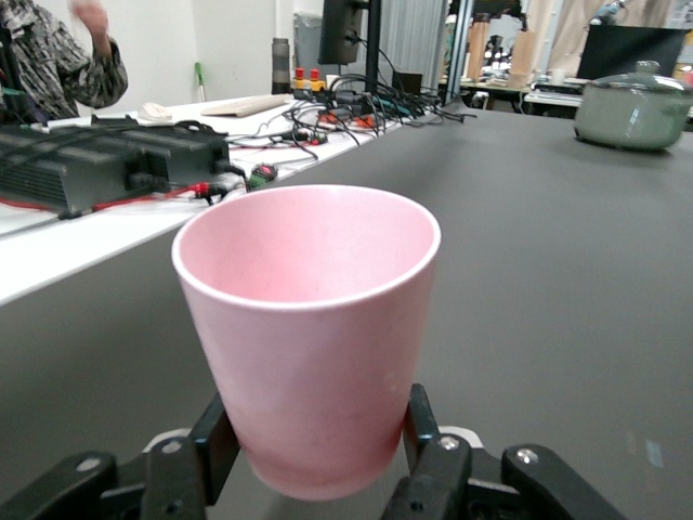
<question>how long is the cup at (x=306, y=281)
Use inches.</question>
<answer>3.8 in</answer>
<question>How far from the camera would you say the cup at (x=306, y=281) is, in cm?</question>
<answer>15.1 cm</answer>
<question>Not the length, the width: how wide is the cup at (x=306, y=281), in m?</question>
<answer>0.057 m</answer>
